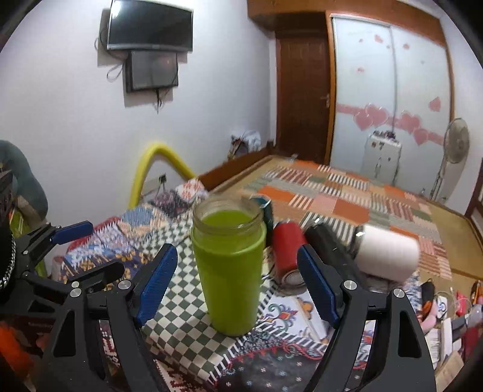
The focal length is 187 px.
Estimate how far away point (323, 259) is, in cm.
25.0
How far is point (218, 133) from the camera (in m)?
1.788
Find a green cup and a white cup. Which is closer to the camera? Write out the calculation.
Green cup: at (230, 271), depth ≈ 13.1 cm
White cup: at (390, 250), depth ≈ 21.4 cm
Comparison: 13.1 < 21.4
Answer: green cup
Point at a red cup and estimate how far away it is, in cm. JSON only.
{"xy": [287, 250], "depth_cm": 26.4}
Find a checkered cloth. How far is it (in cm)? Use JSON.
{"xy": [181, 320], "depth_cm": 21.4}
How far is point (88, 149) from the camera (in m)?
0.818
